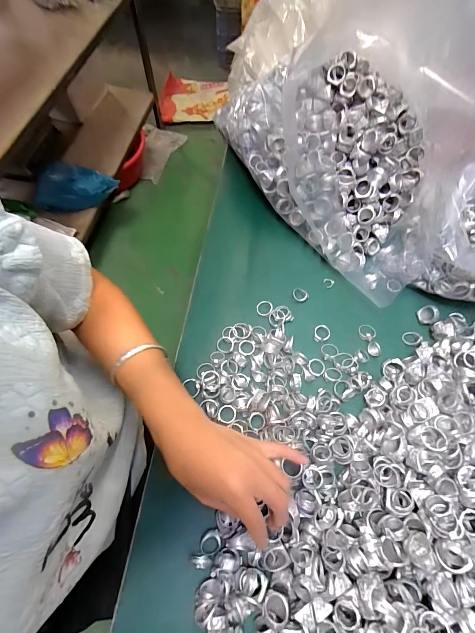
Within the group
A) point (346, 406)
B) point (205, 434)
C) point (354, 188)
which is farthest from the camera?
point (354, 188)

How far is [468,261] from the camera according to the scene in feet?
1.27

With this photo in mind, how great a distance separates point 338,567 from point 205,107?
6.161 ft

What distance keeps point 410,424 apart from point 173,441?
25.6cm

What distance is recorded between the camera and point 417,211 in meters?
0.50

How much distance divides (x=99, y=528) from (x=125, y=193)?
4.691ft

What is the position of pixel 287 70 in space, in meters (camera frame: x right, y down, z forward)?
(0.072, -0.357, 0.454)

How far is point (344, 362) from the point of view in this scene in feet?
1.35

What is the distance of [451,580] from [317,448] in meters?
0.15

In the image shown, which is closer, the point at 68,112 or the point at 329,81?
the point at 329,81

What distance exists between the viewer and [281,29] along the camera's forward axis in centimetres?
62.5

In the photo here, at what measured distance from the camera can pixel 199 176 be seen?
4.967ft

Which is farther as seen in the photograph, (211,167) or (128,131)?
(211,167)

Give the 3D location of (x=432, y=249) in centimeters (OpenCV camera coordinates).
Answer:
(25.7, -8.8, 41.2)

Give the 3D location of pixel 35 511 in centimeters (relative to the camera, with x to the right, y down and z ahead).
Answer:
(-12.2, 11.8, 18.9)

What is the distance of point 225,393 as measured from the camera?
1.263 ft

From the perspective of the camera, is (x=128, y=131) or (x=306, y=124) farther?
(x=128, y=131)

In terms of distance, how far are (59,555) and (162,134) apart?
1.74m

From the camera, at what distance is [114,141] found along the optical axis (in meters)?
1.36

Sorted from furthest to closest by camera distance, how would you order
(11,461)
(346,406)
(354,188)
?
(354,188) → (346,406) → (11,461)

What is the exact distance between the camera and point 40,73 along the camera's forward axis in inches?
41.19

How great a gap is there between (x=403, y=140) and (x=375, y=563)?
0.53 metres

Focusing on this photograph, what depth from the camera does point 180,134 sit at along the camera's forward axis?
1595mm
